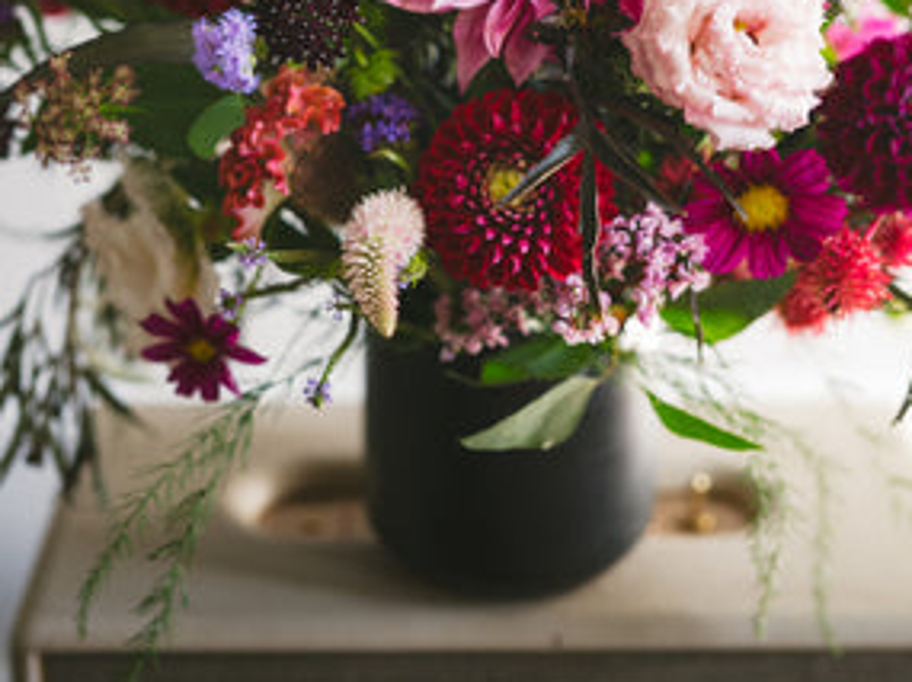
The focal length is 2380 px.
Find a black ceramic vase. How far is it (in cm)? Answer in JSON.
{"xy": [500, 488], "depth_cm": 116.6}
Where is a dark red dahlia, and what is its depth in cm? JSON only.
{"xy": [484, 184], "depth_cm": 98.4}
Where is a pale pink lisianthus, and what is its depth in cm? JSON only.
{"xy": [731, 43], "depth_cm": 92.9}
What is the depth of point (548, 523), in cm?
117.9
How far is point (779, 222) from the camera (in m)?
1.011
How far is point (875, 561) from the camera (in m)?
1.244
